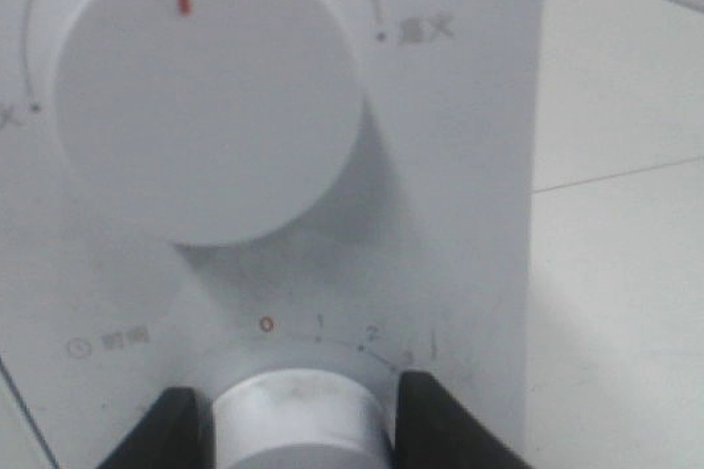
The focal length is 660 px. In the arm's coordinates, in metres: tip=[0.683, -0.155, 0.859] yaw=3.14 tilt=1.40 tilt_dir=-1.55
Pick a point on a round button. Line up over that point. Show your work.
Round button: at (200, 83)
Where the gripper would land: (283, 428)
Gap right in the image ≈ -0.003 m
Gap up in the image ≈ -0.010 m, ignoring height (the point only appears above the landing spot because of the viewpoint)
Image right, in the arm's axes = (cos(yaw), sin(yaw)) = (cos(3.14), sin(3.14)) = (-1.000, 0.002)
Image up, in the arm's axes = (-sin(yaw), cos(yaw)) = (-0.002, -1.000)
Move = gap right × image right + gap up × image up = -0.003 × (-1.000, 0.002) + (-0.010) × (-0.002, -1.000) = (0.003, 0.010) m
New position = tip + move = (0.683, -0.155) + (0.003, 0.010) = (0.686, -0.145) m
Distance to move = √(0.003² + 0.010²) = 0.010 m
Already lined up (within 0.02 m)? 0.010 < 0.02, so yes
